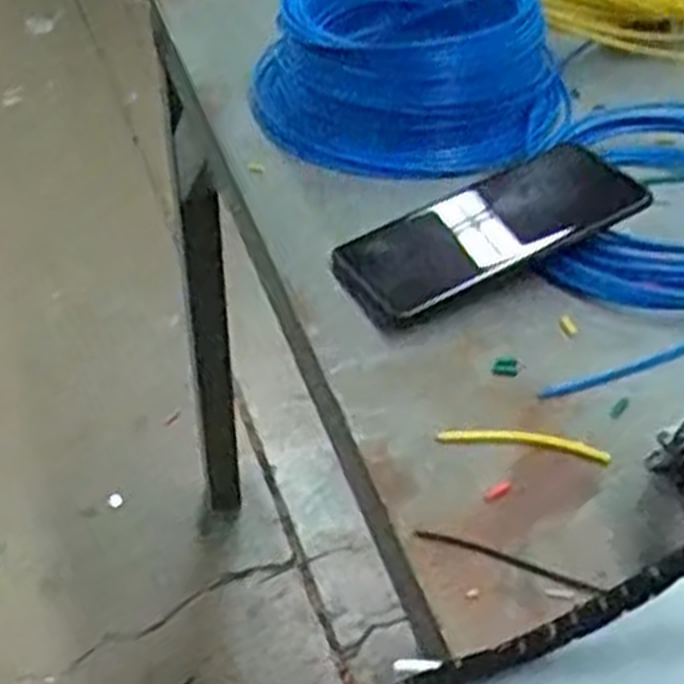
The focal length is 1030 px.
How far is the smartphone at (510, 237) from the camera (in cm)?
59.1
